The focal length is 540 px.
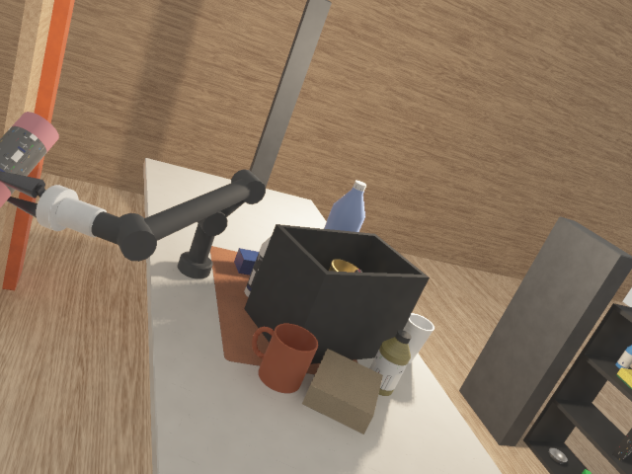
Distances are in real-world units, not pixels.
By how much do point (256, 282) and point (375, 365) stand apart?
314 millimetres

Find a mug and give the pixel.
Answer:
[283,359]

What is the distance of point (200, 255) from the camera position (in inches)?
49.82

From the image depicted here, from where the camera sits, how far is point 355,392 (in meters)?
1.020

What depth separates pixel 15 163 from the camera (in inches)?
38.78

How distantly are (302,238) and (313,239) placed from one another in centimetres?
3.1

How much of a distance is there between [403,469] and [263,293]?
450 millimetres

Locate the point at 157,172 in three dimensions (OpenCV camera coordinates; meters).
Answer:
(-0.534, -0.218, 1.820)

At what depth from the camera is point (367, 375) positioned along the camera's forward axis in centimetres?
108.6

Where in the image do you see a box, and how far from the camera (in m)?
(345,391), 1.010 m

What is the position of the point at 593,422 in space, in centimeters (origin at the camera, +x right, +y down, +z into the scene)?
(120.2, 80.1, 237.2)

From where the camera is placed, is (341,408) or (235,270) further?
(235,270)

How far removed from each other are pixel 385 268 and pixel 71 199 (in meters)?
0.703

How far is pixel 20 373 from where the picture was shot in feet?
5.853

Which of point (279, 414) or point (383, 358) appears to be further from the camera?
point (383, 358)

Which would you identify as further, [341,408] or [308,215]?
[308,215]

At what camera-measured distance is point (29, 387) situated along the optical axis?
1746 mm

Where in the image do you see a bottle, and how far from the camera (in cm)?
(392, 360), 109.6 cm

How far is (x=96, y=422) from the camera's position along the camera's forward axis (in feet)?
5.651

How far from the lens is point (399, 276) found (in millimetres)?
1146
